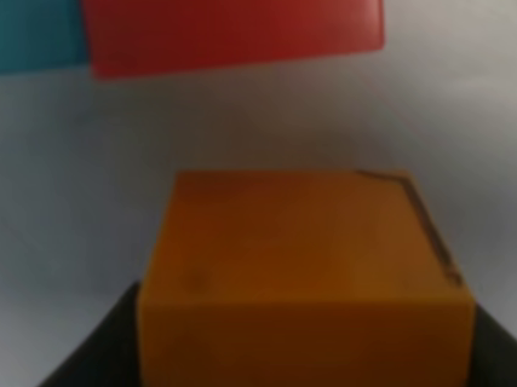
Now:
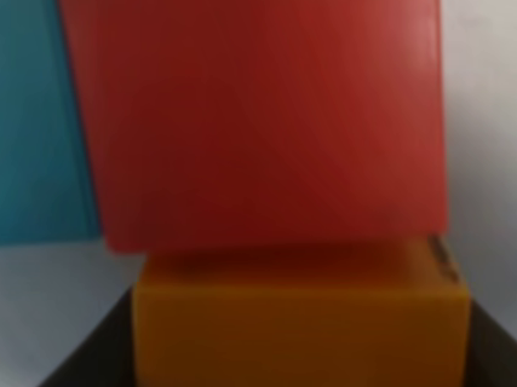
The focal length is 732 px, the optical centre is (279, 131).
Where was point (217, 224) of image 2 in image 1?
[196, 48]
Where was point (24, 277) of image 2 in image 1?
[30, 147]
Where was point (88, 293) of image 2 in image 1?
[87, 160]
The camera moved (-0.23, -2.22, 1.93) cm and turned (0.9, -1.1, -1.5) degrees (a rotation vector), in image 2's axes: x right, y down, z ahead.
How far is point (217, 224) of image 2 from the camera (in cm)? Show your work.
Same point in image 1: (196, 48)
Lens distortion: small
Without the rotation = (196, 48) rotated by (-0.9, 1.1, 1.5) degrees = (212, 58)
Shift in y = 58 - 224 = -166 px
Pixels from centre = 58 - 131 = -73 px
Depth = (focal length * move down - pixels from centre * move ahead) / shift = (732 * (-2.22) - (-73) * 1.93) / (-166) = (-1625.04 - (-140.89)) / (-166) = -1484.15 / (-166) = 8.9 cm
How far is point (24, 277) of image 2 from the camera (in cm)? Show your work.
Same point in image 1: (30, 147)
Lens distortion: small
Without the rotation = (30, 147) rotated by (-0.9, 1.1, 1.5) degrees = (45, 152)
Shift in y = 152 - 277 = -125 px
Pixels from centre = 152 - 131 = 21 px
Depth = (focal length * move down - pixels from centre * move ahead) / shift = (732 * (-2.22) - 21 * 1.93) / (-125) = (-1625.04 - 40.53) / (-125) = -1665.57 / (-125) = 13.3 cm
